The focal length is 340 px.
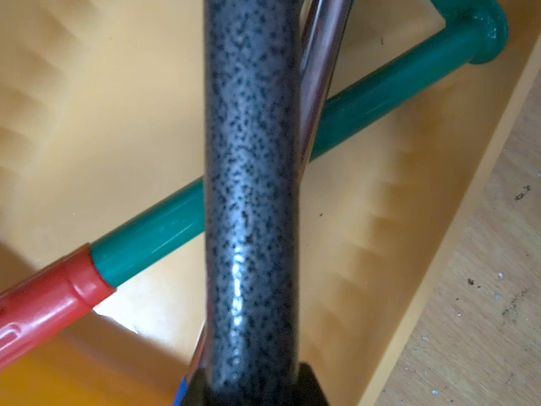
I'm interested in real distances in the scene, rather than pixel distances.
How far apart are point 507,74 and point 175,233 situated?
0.598ft

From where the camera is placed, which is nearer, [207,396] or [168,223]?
[207,396]

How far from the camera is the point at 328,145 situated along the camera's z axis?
166mm

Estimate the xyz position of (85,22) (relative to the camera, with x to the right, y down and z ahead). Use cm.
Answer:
(-10.8, -9.8, 18.5)

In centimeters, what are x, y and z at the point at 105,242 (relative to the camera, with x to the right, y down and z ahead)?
(-7.1, 1.6, 13.9)

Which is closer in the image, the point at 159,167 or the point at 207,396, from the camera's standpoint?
the point at 207,396

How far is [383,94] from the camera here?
17.0 cm

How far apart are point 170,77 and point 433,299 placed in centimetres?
22.8

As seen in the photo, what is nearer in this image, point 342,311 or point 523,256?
point 342,311

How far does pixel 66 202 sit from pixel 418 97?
23.8 centimetres

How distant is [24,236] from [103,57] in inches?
4.60

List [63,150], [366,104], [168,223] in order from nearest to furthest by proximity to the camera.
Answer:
[168,223], [366,104], [63,150]

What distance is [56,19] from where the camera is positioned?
6.58 inches

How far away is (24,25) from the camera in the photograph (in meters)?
0.152

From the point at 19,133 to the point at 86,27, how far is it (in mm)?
70

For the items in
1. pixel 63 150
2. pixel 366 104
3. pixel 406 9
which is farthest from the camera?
pixel 406 9

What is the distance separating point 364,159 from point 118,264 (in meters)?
0.168

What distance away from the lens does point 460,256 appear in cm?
25.2

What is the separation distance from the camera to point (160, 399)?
21.2 cm

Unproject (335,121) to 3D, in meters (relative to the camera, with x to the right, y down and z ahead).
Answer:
(0.030, -0.036, 0.164)

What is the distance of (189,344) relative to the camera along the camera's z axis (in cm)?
22.3

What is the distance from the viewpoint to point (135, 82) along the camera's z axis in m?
0.209

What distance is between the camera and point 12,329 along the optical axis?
0.415 ft
